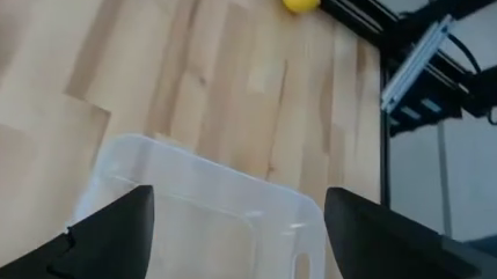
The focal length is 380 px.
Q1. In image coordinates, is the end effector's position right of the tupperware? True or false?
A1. true

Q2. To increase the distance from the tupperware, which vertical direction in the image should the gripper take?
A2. up

